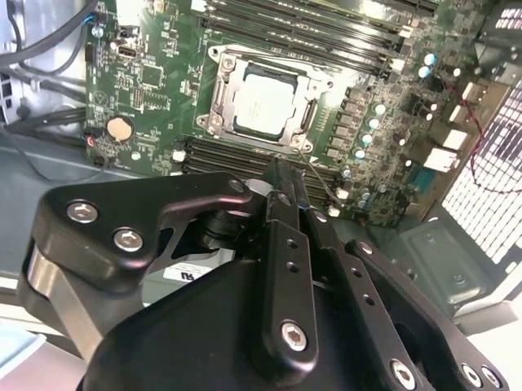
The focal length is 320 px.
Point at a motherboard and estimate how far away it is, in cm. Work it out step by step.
Pixel: (339, 89)
Edge pixels: (87, 113), (468, 113)
Size in pixels = 468 − 87 = 381 px
Actual size ≈ 31.5 cm
Distance = focal length × actual size / size in pixels = 320 × 31.5 / 381 = 26.5 cm
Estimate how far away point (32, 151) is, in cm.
28.4
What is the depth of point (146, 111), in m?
0.273
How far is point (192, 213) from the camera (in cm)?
9.6
